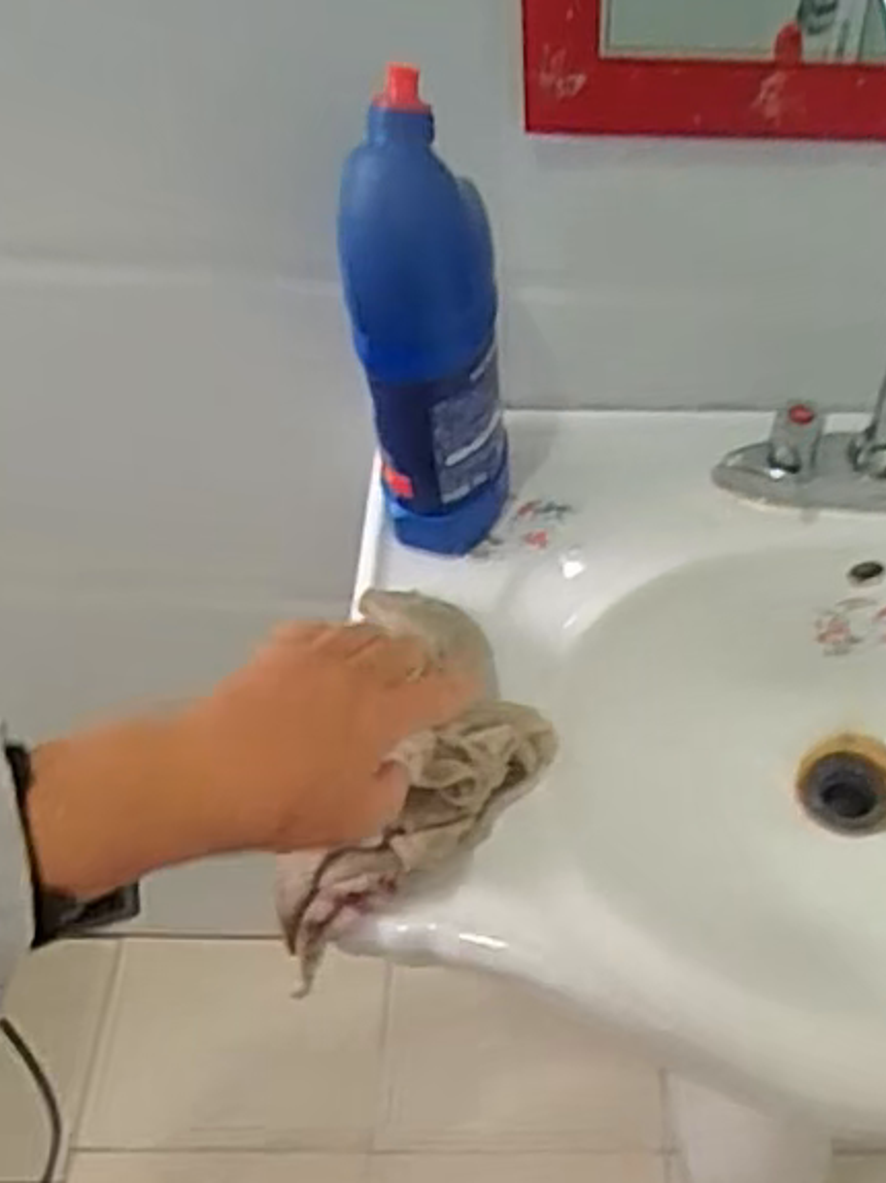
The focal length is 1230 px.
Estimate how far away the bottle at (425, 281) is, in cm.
61.7
